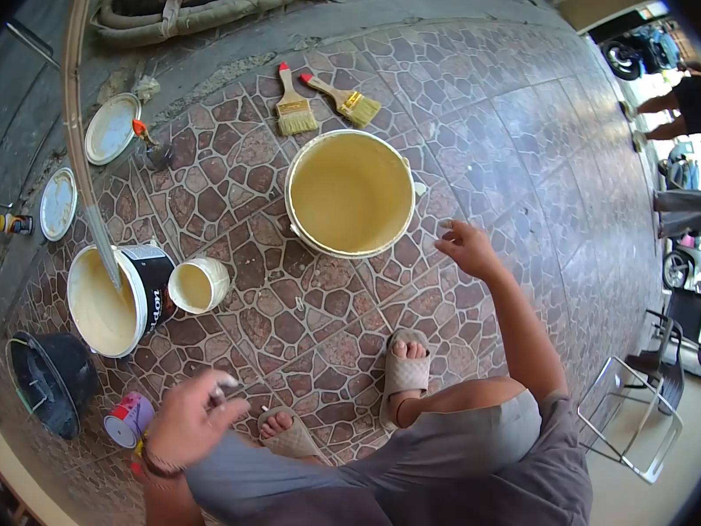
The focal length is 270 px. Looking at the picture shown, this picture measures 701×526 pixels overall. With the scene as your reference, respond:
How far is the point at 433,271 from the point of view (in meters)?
0.588

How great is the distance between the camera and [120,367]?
0.438 m

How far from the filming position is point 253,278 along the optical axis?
0.503 metres

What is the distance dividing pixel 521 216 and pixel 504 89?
16.04 inches

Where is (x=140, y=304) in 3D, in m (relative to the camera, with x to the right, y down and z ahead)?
(-0.305, 0.059, 0.301)

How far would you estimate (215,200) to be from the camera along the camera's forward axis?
47.6cm

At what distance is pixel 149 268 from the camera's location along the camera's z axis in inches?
14.26

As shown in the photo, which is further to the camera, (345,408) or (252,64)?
(345,408)

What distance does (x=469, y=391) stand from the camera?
0.846ft

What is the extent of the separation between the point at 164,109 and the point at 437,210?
0.650m

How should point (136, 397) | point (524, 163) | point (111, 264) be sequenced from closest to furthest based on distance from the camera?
point (111, 264) < point (136, 397) < point (524, 163)

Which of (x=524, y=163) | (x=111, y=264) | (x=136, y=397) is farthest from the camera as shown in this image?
(x=524, y=163)

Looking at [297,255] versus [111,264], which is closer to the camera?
[111,264]

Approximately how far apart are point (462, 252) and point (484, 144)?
0.398 metres

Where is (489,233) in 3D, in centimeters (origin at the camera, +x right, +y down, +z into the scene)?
(35.2, -7.6, 61.7)

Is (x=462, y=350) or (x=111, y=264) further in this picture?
(x=462, y=350)

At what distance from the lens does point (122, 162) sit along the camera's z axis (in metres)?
0.411

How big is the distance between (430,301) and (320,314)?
0.250 m

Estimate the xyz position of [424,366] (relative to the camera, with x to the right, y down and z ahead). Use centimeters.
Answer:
(16.6, 22.9, 55.6)

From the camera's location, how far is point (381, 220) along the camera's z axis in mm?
499

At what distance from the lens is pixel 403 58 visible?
533mm

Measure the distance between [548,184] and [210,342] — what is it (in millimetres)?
1014

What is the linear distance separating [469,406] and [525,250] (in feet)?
1.913
